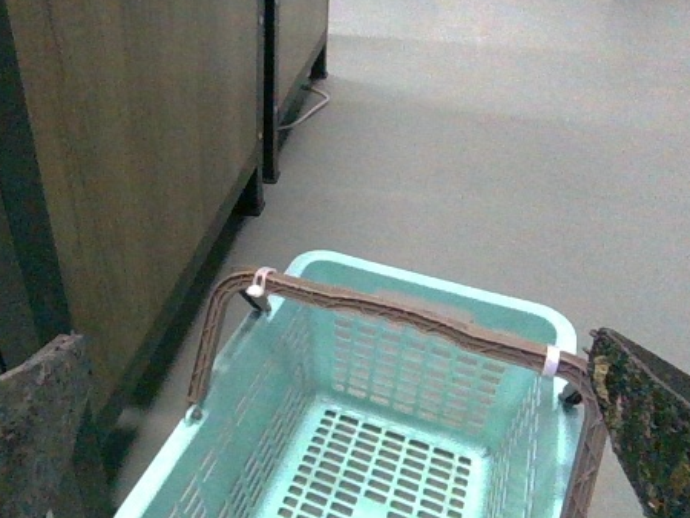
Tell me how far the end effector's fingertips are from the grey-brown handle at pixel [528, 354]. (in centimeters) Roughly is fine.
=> 33 cm
